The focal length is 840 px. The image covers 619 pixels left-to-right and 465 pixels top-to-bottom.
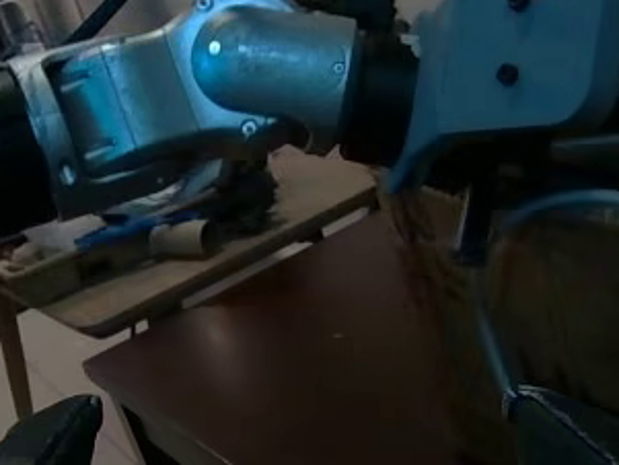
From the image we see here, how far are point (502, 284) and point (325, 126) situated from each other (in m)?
0.101

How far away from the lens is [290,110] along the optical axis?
0.284 m

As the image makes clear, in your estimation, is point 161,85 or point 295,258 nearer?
point 161,85

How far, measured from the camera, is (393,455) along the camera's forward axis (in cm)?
49.8

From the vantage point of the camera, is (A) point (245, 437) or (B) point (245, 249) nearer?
(A) point (245, 437)

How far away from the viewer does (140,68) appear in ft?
0.932

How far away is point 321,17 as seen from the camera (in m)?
0.288

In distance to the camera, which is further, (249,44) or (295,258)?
(295,258)

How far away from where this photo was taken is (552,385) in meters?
0.333

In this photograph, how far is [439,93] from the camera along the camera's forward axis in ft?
0.860

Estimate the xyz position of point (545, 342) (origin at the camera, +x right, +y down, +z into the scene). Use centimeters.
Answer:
(8.9, 4.2, 32.3)

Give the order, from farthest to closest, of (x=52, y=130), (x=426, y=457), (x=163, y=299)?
(x=163, y=299) > (x=426, y=457) > (x=52, y=130)

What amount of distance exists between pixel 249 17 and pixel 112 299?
2.214ft

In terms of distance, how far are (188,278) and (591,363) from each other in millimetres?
640

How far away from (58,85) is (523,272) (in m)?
0.179

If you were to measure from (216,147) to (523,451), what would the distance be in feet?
0.687

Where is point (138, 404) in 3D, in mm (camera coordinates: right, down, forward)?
(-146, 146, 693)

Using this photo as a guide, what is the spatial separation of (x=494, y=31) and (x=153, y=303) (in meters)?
0.685

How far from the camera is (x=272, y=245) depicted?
0.937 meters

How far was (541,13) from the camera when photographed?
23.4cm

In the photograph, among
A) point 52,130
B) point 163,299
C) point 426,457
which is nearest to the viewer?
point 52,130

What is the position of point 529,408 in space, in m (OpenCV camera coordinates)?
(0.026, 0.021, 0.102)

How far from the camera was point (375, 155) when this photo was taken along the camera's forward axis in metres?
0.297
